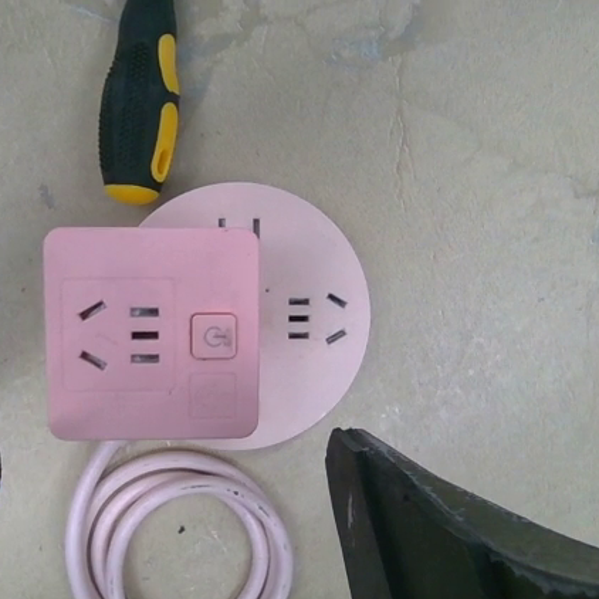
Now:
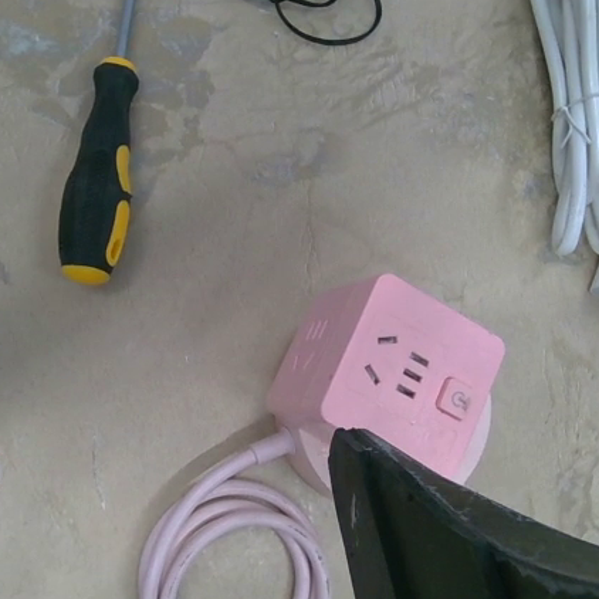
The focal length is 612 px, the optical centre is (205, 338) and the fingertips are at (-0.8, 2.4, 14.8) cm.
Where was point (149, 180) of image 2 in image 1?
[204, 74]
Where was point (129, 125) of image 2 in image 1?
[175, 8]
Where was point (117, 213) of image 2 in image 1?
[161, 118]
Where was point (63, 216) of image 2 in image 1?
[102, 127]
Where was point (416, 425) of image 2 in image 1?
[521, 354]
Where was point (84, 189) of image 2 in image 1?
[122, 93]
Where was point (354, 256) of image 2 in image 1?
[456, 148]
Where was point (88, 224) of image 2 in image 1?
[129, 135]
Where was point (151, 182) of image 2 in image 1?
[205, 76]
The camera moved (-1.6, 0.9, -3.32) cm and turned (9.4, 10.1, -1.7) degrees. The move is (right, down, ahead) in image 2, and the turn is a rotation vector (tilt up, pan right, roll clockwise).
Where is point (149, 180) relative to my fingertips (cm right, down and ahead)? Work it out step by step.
Match in image 1: (204, 74)
Lens distortion: small
With the camera's turn undone = (204, 74) rotated by (-9.4, -10.1, 1.7) degrees = (104, 182)
Parallax in x = 104 − 149 = -45 px
Pixels from centre = 104 − 205 = -101 px
Depth = (focal length × move right − pixels from centre × move ahead) ÷ parallax = (612 × (-1.6) − (-101) × (-3.32)) ÷ (-45) = (-979.2 − 335.32) ÷ (-45) = -1314.52 ÷ (-45) = 29.2 cm
Right of the camera = (x − centre x) × depth ÷ focal length = (149 − 205) × 29.2 ÷ 612 = -2.7 cm
Down from the camera = (y − centre y) × depth ÷ focal length = (180 − 338) × 29.2 ÷ 612 = -7.5 cm
Offset = (right, down, depth) − fingertips = (-2.7, -7.5, 29.2) − (-0.8, 2.4, 14.8) = (-1.9, -9.9, 14.4) cm
Would the fingertips close on that exact spot? no
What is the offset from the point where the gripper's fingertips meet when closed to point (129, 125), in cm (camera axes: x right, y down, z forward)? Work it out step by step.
Match in image 1: (175, 8)
Lens distortion: small
With the camera's turn undone = (175, 8) rotated by (-9.4, -10.1, 1.7) degrees = (79, 120)
Parallax in x = 79 − 129 = -50 px
Pixels from centre = 79 − 205 = -126 px
Depth = (focal length × move right − pixels from centre × move ahead) ÷ parallax = (612 × (-1.6) − (-126) × (-3.32)) ÷ (-50) = (-979.2 − 418.32) ÷ (-50) = -1397.52 ÷ (-50) = 28.0 cm
Right of the camera = (x − centre x) × depth ÷ focal length = (129 − 205) × 28.0 ÷ 612 = -3.5 cm
Down from the camera = (y − centre y) × depth ÷ focal length = (125 − 338) × 28.0 ÷ 612 = -9.7 cm
Offset = (right, down, depth) − fingertips = (-3.5, -9.7, 28.0) − (-0.8, 2.4, 14.8) = (-2.7, -12.1, 13.2) cm
Would the fingertips close on that exact spot? no
